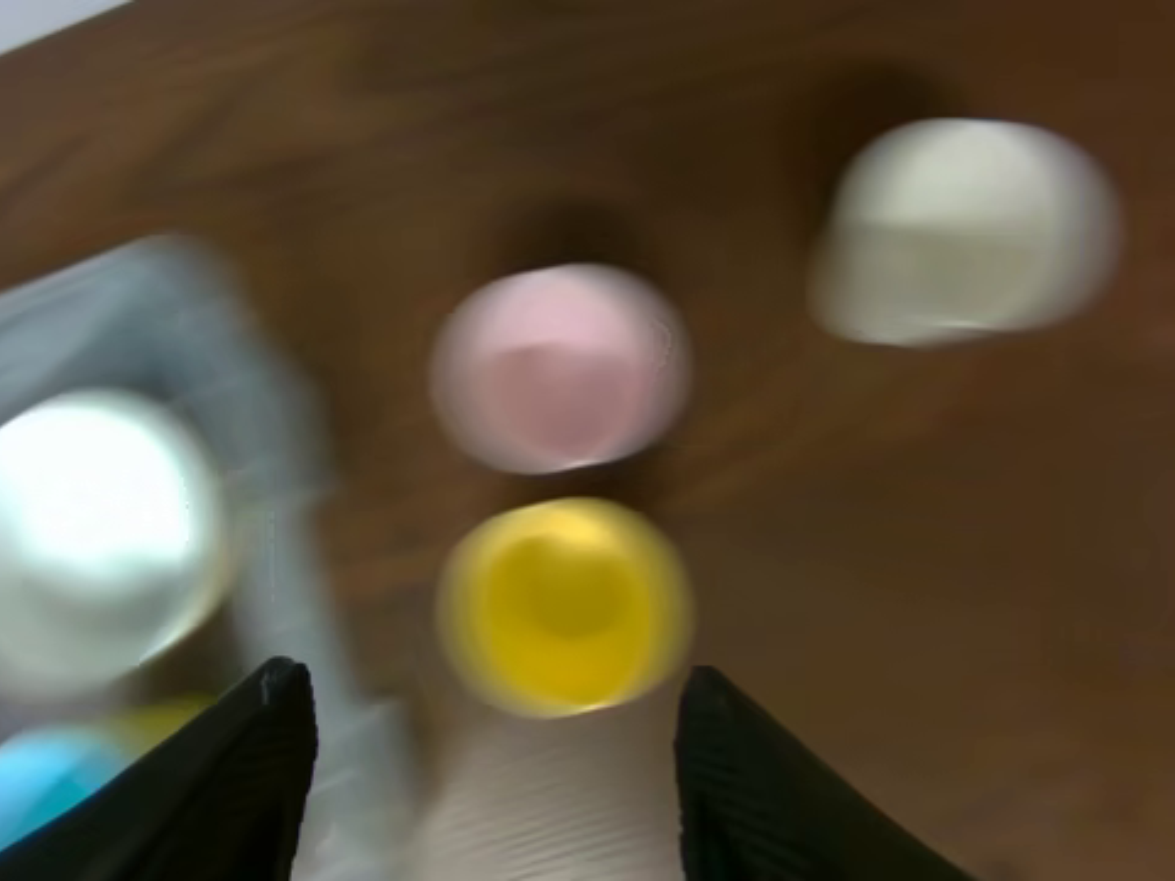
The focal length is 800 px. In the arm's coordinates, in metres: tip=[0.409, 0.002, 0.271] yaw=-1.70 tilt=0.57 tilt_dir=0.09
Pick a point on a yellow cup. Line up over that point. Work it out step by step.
Yellow cup: pixel (564, 603)
Spot straight below the gripper: (566, 598)
Gap right in the picture: about -0.001 m
Gap up in the picture: about -0.001 m
Picture right, in the arm's axes = (cos(yaw), sin(yaw)) = (cos(-1.70), sin(-1.70)) = (-0.129, -0.992)
Picture up, in the arm's axes = (-sin(yaw), cos(yaw)) = (0.992, -0.129)
Move = gap right * picture right + gap up * picture up = -0.001 * (-0.129, -0.992) + (-0.001) * (0.992, -0.129) = (-0.001, 0.001) m
New position = tip + move = (0.409, 0.002) + (-0.001, 0.001) = (0.408, 0.003) m
Distance to move = sqrt((-0.001)^2 + 0.001^2) = 0.001 m
Lined up to begin with (within 0.02 m)? 0.001 < 0.02, so yes
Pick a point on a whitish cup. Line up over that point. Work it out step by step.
Whitish cup: pixel (963, 231)
Spot straight below the gripper: (566, 598)
Gap right in the picture: about 0.160 m
Gap up in the picture: about 0.146 m
Picture right, in the arm's axes = (cos(yaw), sin(yaw)) = (cos(-1.70), sin(-1.70)) = (-0.129, -0.992)
Picture up, in the arm's axes = (-sin(yaw), cos(yaw)) = (0.992, -0.129)
Move = gap right * picture right + gap up * picture up = 0.160 * (-0.129, -0.992) + 0.146 * (0.992, -0.129) = (0.124, -0.178) m
New position = tip + move = (0.409, 0.002) + (0.124, -0.178) = (0.533, -0.176) m
Distance to move = sqrt(0.124^2 + (-0.178)^2) = 0.217 m
Lined up to begin with (within 0.02 m)? 0.217 >= 0.02, so no
